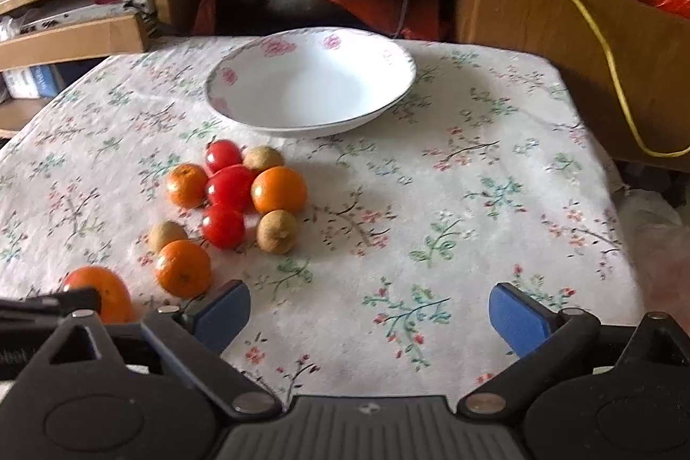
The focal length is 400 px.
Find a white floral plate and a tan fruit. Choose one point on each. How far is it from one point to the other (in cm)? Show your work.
White floral plate: at (311, 81), depth: about 36.4 cm
Tan fruit: at (278, 227), depth: about 22.2 cm
Gap in the image plane: about 12.7 cm
Depth gap = 36.4 - 22.2 = 14.2 cm
Total distance = sqrt(gap in the image plane^2 + depth gap^2) = sqrt(12.7^2 + 14.2^2) = 19.1 cm
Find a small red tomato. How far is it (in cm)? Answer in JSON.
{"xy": [222, 227], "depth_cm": 22.4}
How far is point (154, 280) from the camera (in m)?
0.217
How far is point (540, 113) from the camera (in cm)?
33.0
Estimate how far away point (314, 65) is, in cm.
38.1
